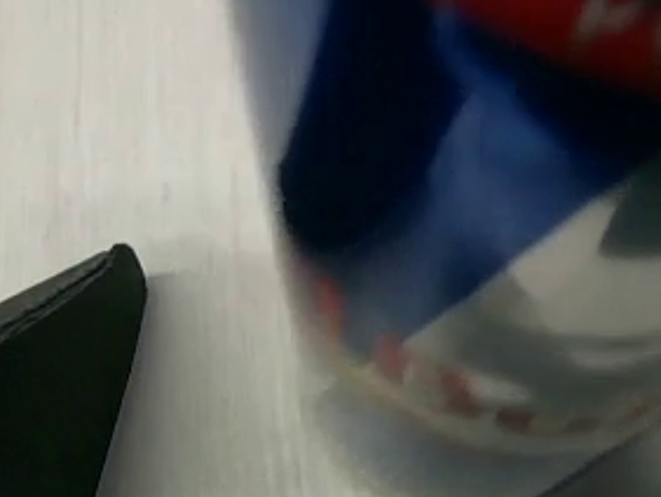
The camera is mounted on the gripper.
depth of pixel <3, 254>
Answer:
About 16.4 centimeters from the camera.
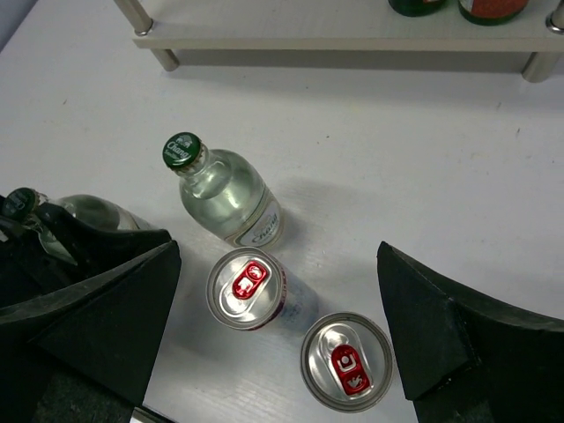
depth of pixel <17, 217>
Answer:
About 23.8 centimeters from the camera.
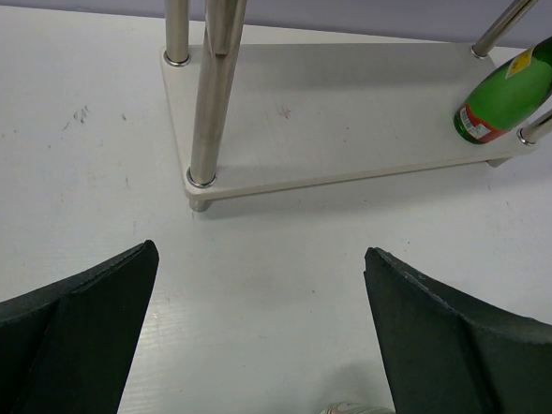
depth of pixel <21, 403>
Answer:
About 7.1 centimeters from the camera.
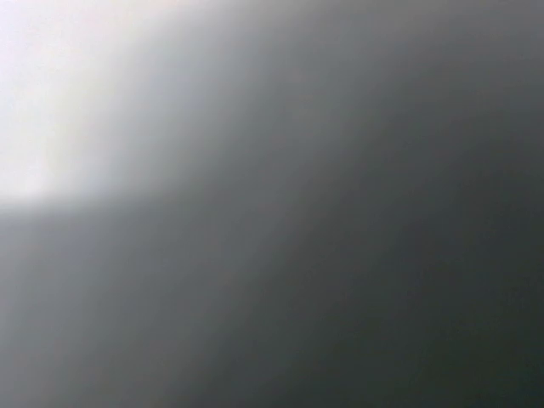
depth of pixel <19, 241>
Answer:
About 3.2 centimeters from the camera.
